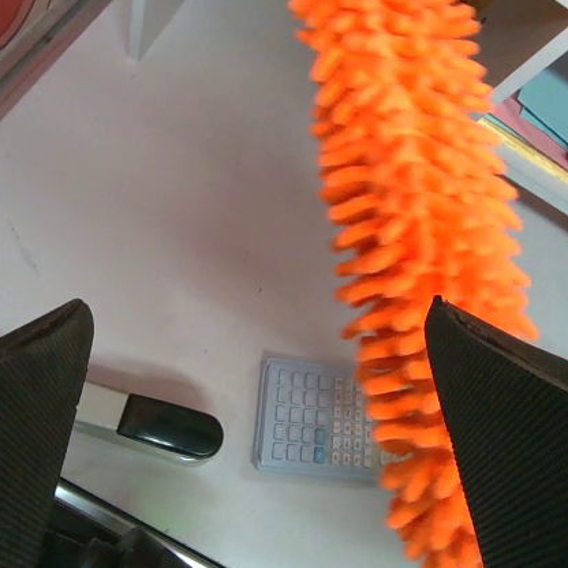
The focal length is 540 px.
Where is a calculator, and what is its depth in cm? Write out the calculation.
Location: (313, 430)
Opposite edges: (320, 476), (331, 366)
Span in the image = √((331 - 320)² + (476 - 366)²) = 111 px
Physical span ≈ 7.9 cm
Distance = focal length × physical span / span in the image = 540 × 7.9 / 111 = 38.4 cm
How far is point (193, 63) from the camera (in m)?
0.482
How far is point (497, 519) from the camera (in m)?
0.103
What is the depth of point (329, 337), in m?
0.437
